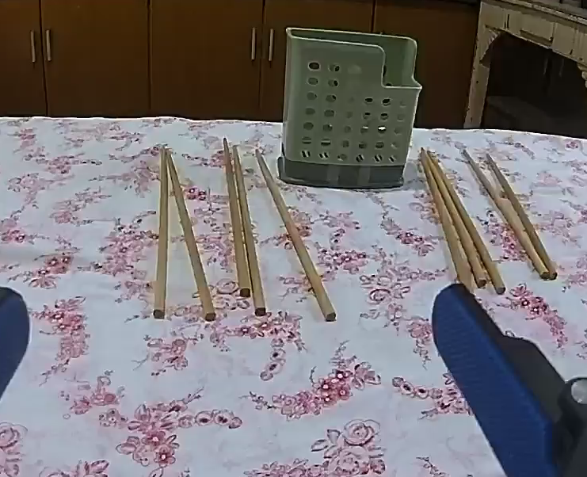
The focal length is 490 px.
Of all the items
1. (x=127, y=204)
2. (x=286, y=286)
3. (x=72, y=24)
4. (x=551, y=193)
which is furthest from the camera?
(x=72, y=24)

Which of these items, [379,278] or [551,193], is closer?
[379,278]

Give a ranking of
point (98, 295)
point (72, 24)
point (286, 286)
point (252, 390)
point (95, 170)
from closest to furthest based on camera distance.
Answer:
point (252, 390), point (98, 295), point (286, 286), point (95, 170), point (72, 24)

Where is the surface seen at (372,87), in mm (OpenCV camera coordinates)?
(75, -136, 430)

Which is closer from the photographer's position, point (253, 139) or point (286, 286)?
point (286, 286)

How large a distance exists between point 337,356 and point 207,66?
1.438 metres

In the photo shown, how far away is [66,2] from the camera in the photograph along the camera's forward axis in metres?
1.335

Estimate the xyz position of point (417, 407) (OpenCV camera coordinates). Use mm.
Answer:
(72, 98, 262)

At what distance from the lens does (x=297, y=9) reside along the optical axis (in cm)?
148.1

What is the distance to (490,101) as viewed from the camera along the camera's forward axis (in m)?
1.510

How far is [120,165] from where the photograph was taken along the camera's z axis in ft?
1.562

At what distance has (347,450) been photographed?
23.6 cm

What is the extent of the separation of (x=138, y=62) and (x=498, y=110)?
1.219 m

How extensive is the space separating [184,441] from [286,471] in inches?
2.09

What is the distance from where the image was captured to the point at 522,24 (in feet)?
4.145

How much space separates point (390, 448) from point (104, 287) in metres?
0.214

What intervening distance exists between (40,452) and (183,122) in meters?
0.474

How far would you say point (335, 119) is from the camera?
1.466 ft

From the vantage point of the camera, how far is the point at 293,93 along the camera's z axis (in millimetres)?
437

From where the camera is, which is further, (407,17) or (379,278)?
(407,17)

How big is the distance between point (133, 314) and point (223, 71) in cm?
140.4

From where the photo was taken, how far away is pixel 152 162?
0.489m

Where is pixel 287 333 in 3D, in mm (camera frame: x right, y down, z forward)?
(-3, 60, 307)
